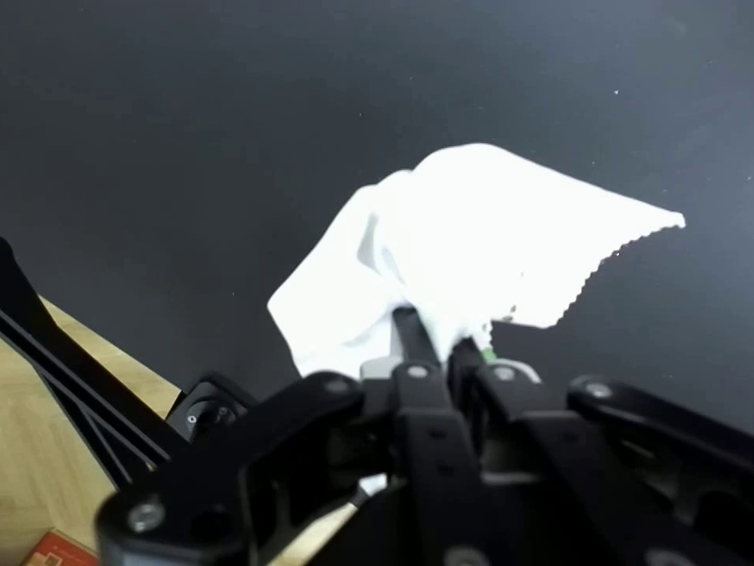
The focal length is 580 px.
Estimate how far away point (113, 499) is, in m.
0.09
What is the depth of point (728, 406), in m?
0.59
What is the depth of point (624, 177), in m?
0.51
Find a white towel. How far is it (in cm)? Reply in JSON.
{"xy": [473, 240], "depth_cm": 15.6}
